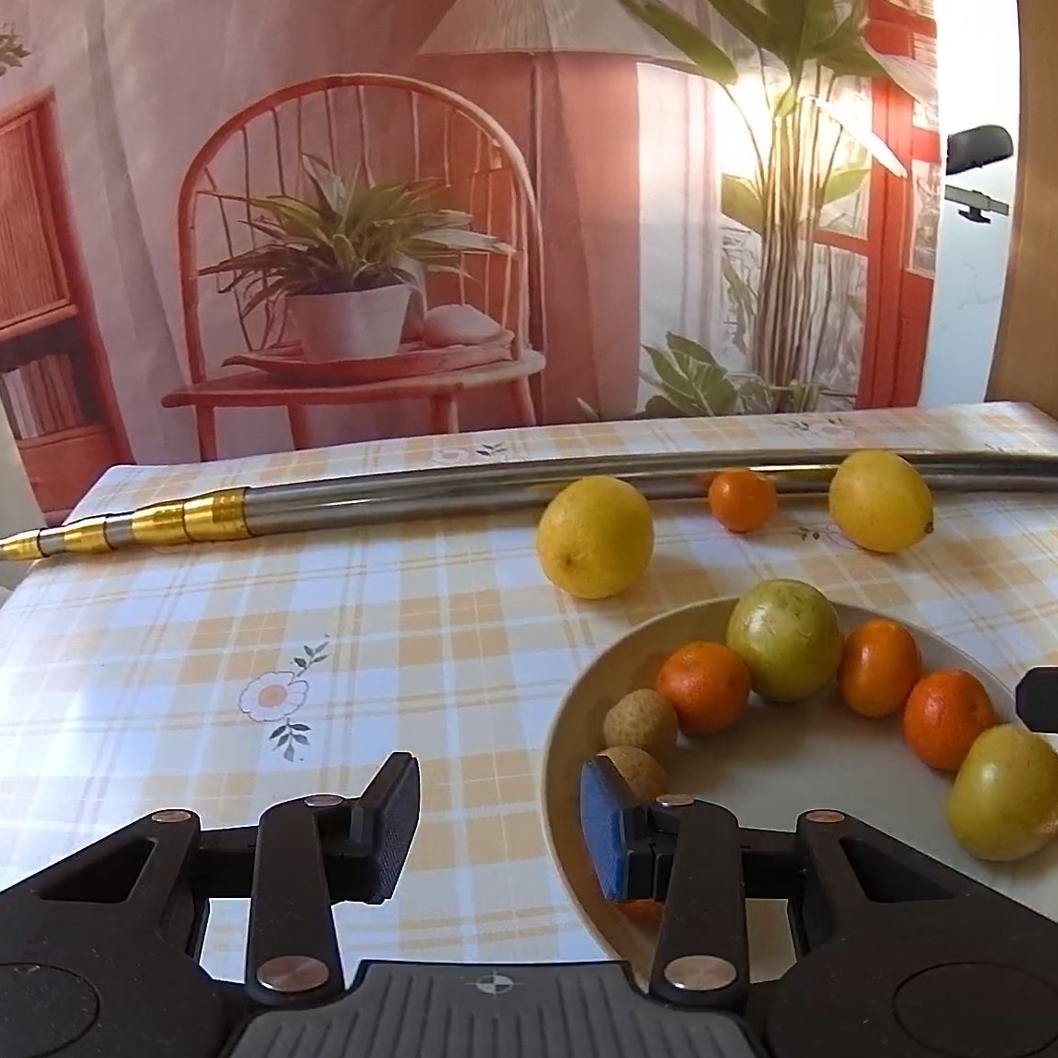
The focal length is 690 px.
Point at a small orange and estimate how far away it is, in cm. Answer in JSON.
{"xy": [706, 680], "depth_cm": 23.7}
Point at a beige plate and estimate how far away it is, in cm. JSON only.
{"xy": [783, 763], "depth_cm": 23.7}
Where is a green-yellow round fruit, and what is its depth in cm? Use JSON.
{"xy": [880, 504], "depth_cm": 32.0}
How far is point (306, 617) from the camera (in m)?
0.33
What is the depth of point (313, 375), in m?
0.76
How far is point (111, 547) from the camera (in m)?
0.39
